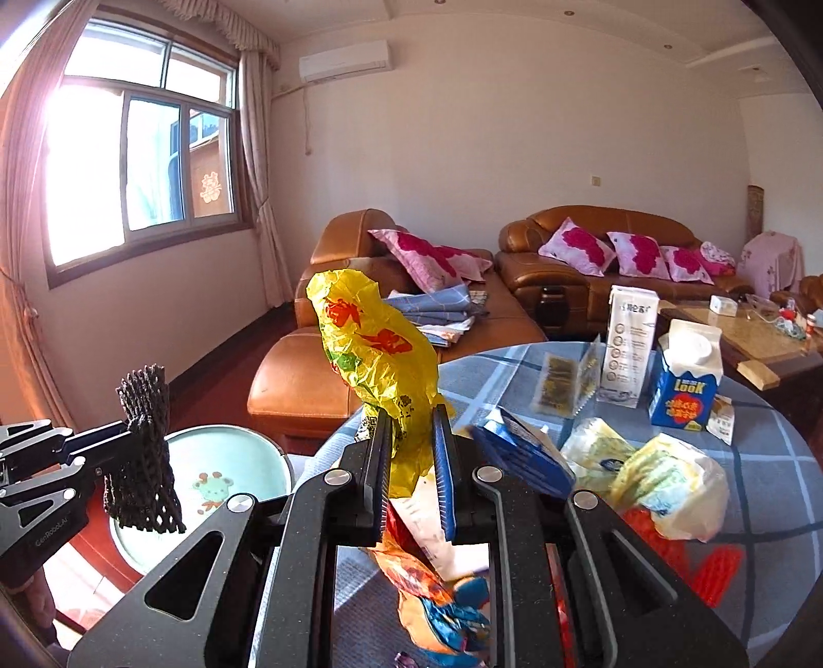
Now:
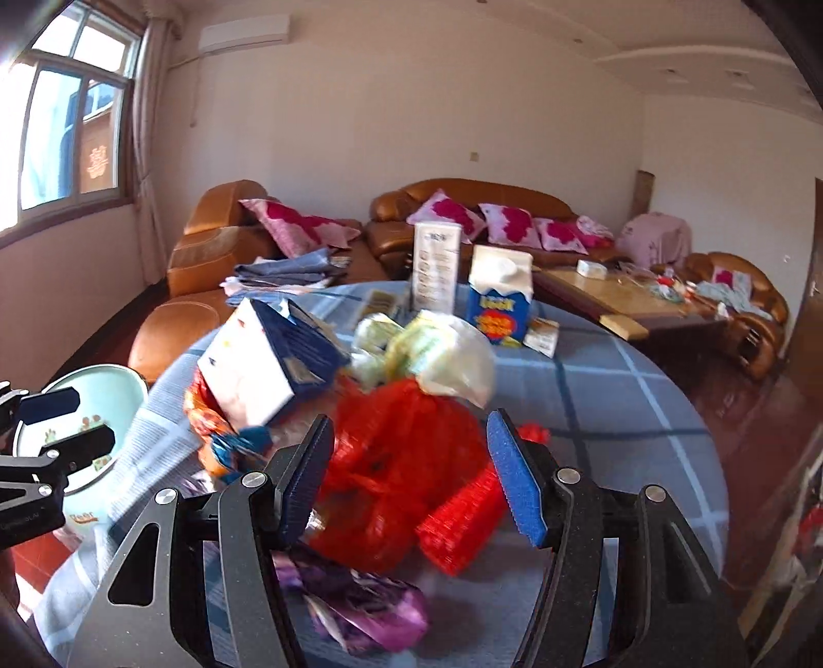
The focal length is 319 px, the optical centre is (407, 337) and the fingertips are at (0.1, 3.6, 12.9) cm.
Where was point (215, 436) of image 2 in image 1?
[433, 606]
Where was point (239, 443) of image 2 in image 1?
[467, 616]
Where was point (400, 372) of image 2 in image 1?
[626, 498]
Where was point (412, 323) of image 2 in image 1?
[648, 446]
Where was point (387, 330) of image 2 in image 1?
[612, 447]
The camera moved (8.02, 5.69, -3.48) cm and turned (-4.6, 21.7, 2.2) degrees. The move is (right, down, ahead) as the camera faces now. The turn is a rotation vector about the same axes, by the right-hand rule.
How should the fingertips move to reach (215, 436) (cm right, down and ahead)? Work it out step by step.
Match in image 1: (433, 606)
Lens distortion: too large to triangulate
Depth by eye ≈ 13.8 cm
Right of the camera ≈ -10.0 cm
Down from the camera ≈ 5.2 cm
Offset = (right, down, depth) - fingertips = (-10.0, 5.2, 13.8) - (0.1, 3.6, 12.9) = (-10.1, 1.6, 0.9) cm
Between the fingers? no
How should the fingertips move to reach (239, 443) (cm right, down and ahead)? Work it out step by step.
Match in image 1: (467, 616)
Lens distortion: too large to triangulate
Depth by eye ≈ 14.0 cm
Right of the camera ≈ -8.5 cm
Down from the camera ≈ 5.4 cm
Offset = (right, down, depth) - fingertips = (-8.5, 5.4, 14.0) - (0.1, 3.6, 12.9) = (-8.6, 1.8, 1.1) cm
Between the fingers? no
